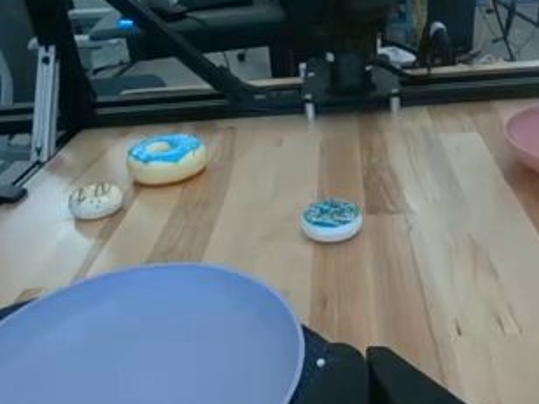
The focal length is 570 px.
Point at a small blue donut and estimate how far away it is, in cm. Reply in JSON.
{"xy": [186, 144], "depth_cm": 58.9}
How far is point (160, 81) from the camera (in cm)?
81.8
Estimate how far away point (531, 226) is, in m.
0.446
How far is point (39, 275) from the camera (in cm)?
44.5
